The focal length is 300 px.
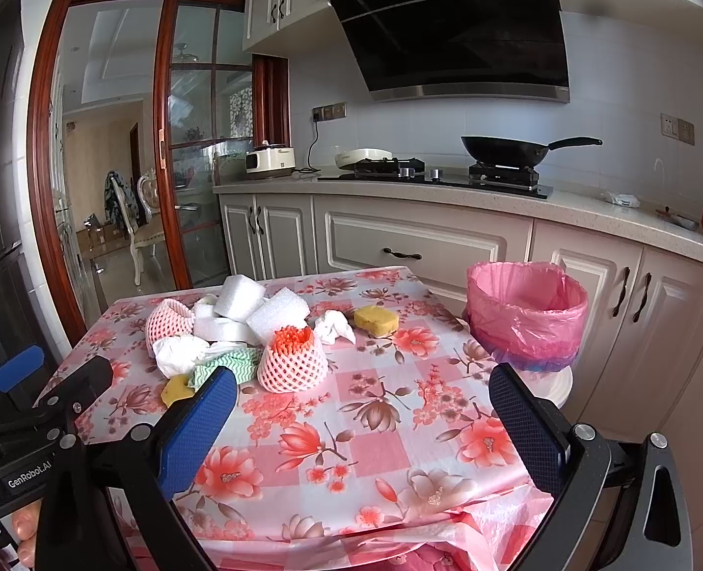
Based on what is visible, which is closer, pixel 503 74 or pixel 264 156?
pixel 503 74

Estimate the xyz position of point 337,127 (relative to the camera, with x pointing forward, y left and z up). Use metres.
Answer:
(1.534, 0.082, 0.880)

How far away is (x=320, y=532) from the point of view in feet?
0.664

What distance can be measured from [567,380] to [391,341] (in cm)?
42.0

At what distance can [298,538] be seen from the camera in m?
0.196

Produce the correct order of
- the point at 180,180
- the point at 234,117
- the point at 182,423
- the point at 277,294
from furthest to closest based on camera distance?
the point at 234,117
the point at 180,180
the point at 277,294
the point at 182,423

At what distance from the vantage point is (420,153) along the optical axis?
1300 mm

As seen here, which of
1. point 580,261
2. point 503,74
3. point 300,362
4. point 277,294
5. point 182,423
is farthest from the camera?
point 503,74

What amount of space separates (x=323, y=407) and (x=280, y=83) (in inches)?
78.49

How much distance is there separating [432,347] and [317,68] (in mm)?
1746

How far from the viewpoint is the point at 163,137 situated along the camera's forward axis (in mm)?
1239

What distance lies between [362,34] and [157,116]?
43.32 inches

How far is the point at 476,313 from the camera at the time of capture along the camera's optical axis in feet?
1.553

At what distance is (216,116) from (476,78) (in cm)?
145.6

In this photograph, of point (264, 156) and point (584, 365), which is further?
point (264, 156)

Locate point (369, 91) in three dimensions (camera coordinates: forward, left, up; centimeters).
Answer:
(121.3, -7.6, 91.1)

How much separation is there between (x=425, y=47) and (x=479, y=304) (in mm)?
1068

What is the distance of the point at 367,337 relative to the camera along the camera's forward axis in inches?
19.15

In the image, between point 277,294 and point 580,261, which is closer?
point 277,294

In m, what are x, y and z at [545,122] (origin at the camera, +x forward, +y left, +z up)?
(0.881, -0.757, 0.646)

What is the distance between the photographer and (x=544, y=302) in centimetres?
54.9

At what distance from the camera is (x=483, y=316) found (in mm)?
455

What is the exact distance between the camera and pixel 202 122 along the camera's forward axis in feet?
4.734
